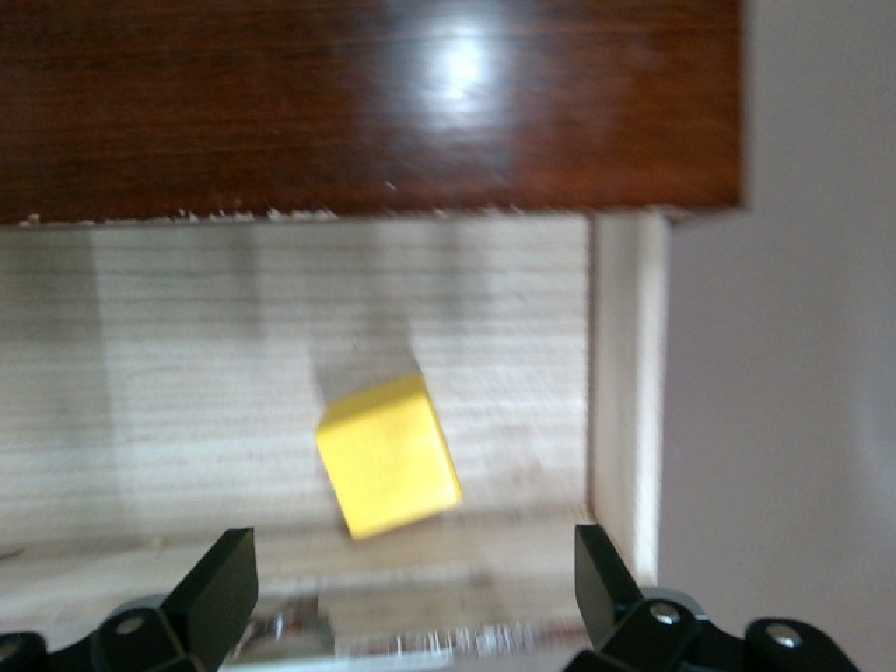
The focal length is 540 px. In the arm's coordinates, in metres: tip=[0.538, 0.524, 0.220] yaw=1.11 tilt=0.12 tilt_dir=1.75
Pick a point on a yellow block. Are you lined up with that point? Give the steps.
Yellow block: pixel (381, 441)
Going straight down, the gripper lands at: (409, 465)
Error right in the image ≈ -0.012 m
Error up in the image ≈ 0.012 m
Image right, in the arm's axes = (cos(yaw), sin(yaw)) = (cos(1.11), sin(1.11)) = (0.445, 0.896)
Image up, in the arm's axes = (-sin(yaw), cos(yaw)) = (-0.896, 0.445)
Move = error right × image right + error up × image up = -0.012 × (0.445, 0.896) + 0.012 × (-0.896, 0.445) = (-0.016, -0.005) m
Target = tip + move = (0.538, 0.524) + (-0.016, -0.005) = (0.522, 0.519) m
Length of the move = √((-0.016)² + (-0.005)²) = 0.017 m
Lined up (within 0.02 m)? 0.017 < 0.02, so yes
